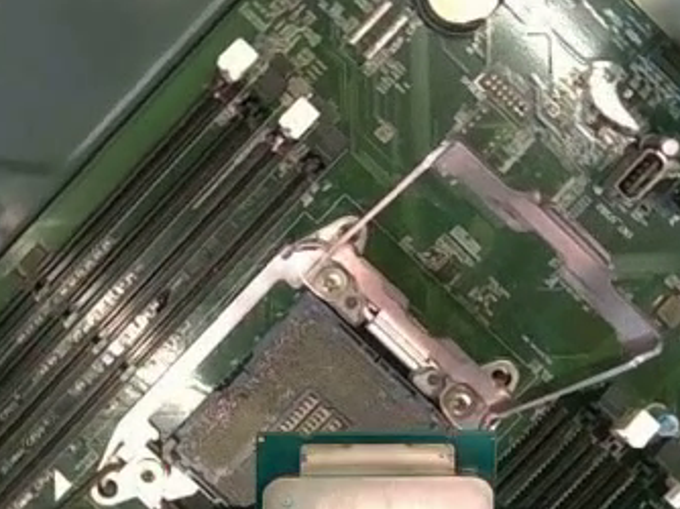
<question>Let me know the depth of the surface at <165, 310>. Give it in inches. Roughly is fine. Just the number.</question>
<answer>8</answer>
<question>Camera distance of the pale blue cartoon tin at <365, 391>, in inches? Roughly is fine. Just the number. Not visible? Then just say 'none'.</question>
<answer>none</answer>
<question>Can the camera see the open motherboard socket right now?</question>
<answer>Yes.</answer>
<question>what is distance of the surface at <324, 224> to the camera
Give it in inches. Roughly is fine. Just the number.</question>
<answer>8</answer>
